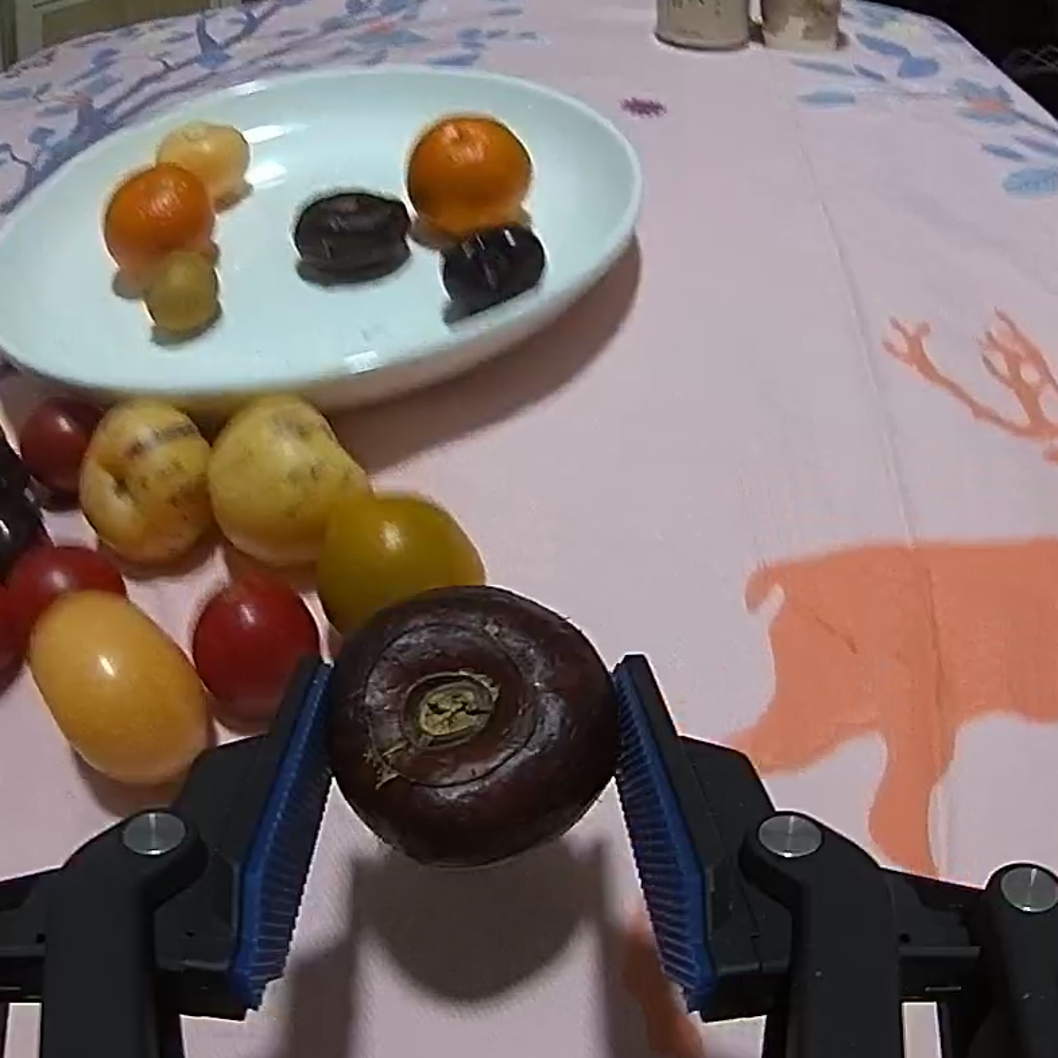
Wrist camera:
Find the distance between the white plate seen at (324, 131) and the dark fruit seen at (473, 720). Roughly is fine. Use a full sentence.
In the real scene, the white plate seen at (324, 131) and the dark fruit seen at (473, 720) are separated by 34 centimetres, point to point.
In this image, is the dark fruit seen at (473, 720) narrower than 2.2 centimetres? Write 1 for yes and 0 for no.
0
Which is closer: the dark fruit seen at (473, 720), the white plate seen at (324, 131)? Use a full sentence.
In this photo, of the dark fruit seen at (473, 720) and the white plate seen at (324, 131), the one closer to the camera is the dark fruit.
